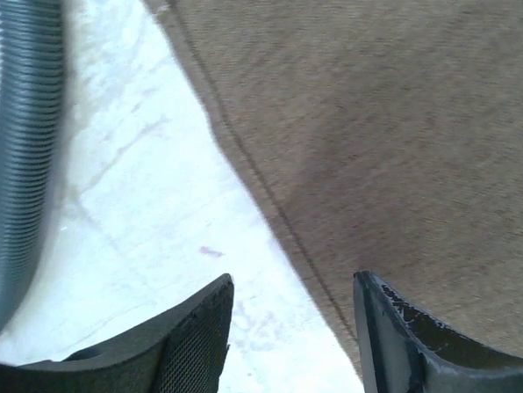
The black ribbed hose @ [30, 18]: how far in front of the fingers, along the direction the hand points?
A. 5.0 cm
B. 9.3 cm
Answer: B. 9.3 cm
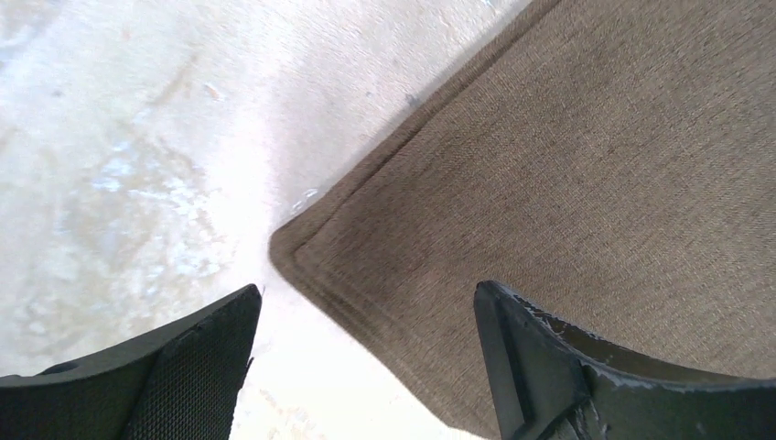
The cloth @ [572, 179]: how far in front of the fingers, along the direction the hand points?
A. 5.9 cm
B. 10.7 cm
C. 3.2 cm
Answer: A. 5.9 cm
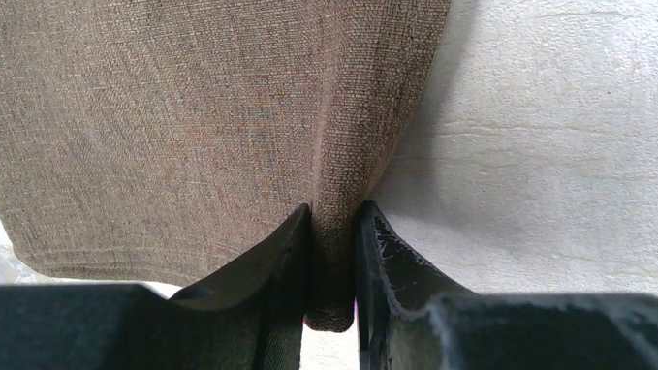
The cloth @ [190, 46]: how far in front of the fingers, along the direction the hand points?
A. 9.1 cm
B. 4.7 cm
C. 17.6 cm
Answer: B. 4.7 cm
